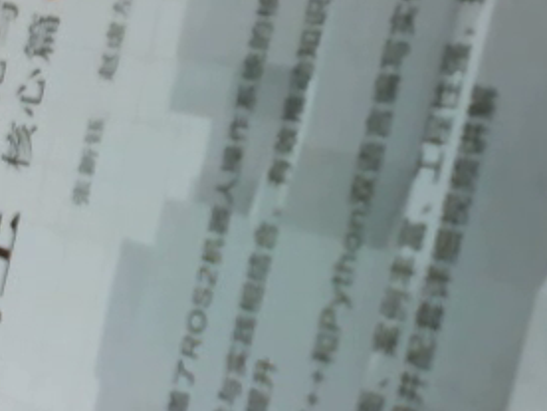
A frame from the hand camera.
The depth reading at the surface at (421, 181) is 137 millimetres.
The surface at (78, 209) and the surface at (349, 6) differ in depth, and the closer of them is the surface at (349, 6).
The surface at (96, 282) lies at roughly 171 millimetres from the camera.
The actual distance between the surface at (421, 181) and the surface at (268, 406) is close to 33 millimetres.
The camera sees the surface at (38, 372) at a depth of 175 millimetres.
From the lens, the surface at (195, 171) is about 162 millimetres away.
